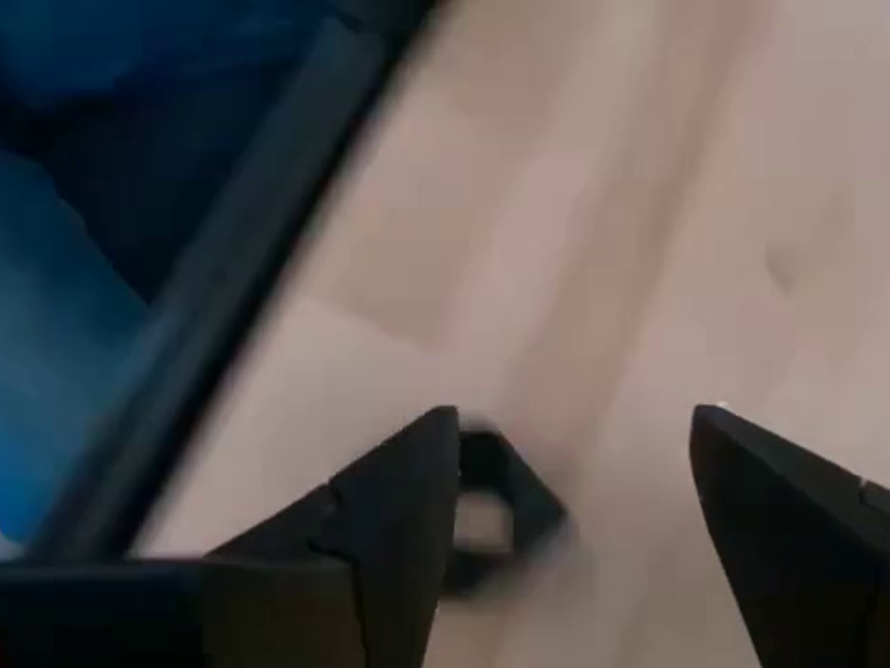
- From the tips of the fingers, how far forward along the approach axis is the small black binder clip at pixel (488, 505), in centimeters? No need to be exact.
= 2
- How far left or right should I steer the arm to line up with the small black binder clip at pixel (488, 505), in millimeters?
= left: 20
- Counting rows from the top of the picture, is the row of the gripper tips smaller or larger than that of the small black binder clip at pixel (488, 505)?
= smaller
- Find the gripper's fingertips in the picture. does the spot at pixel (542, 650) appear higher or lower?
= lower
